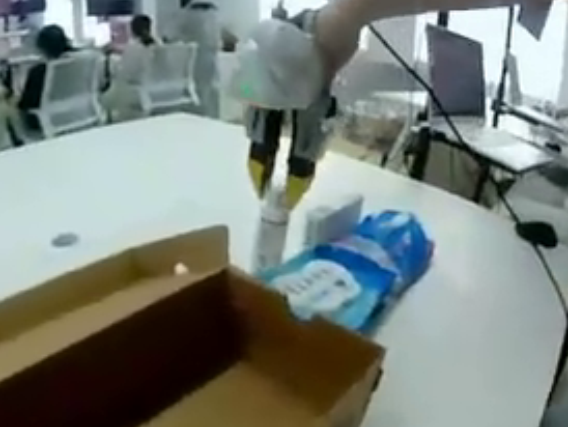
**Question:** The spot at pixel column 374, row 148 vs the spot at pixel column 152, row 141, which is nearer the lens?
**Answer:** Between the spot at pixel column 374, row 148 and the spot at pixel column 152, row 141, the lens is nearest to the spot at pixel column 152, row 141.

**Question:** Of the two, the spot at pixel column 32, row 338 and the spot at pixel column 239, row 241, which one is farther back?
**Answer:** Of the two, the spot at pixel column 32, row 338 and the spot at pixel column 239, row 241, the farther is the spot at pixel column 239, row 241.

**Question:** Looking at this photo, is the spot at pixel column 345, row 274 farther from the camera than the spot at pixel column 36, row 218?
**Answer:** No.

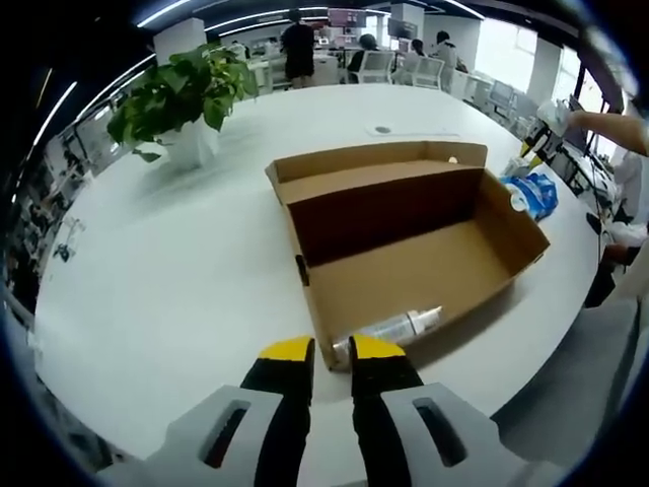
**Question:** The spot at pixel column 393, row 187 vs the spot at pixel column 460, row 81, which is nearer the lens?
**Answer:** Between the spot at pixel column 393, row 187 and the spot at pixel column 460, row 81, the lens is nearest to the spot at pixel column 393, row 187.

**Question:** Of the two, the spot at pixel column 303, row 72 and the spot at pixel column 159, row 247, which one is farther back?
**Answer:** Of the two, the spot at pixel column 303, row 72 and the spot at pixel column 159, row 247, the farther is the spot at pixel column 303, row 72.

